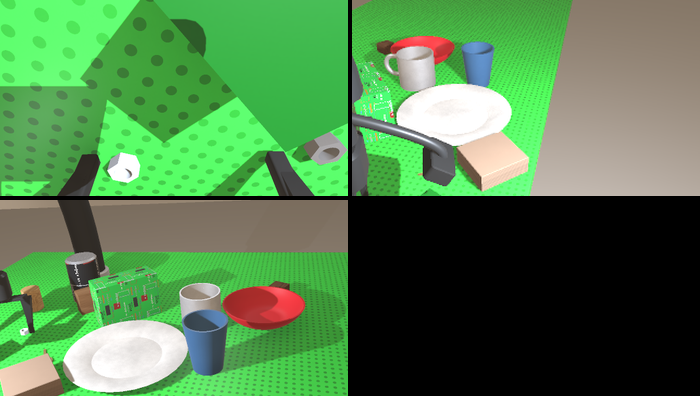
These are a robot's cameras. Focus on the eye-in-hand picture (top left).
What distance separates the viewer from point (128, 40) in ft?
0.291

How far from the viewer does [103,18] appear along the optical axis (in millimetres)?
83

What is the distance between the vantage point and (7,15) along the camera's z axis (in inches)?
3.26

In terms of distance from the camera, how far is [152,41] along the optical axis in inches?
3.50

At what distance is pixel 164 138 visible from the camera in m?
0.121

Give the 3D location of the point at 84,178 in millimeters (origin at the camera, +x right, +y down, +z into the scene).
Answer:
(-46, 41, 110)

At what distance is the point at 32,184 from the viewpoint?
0.147 m

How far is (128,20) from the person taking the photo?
0.084 m

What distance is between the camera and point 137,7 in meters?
0.081

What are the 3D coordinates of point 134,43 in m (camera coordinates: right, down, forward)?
(-0.016, -0.022, 0.089)

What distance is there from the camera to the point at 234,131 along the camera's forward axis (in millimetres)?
118

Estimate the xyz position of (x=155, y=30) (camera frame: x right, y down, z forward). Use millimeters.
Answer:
(-7, -27, 86)
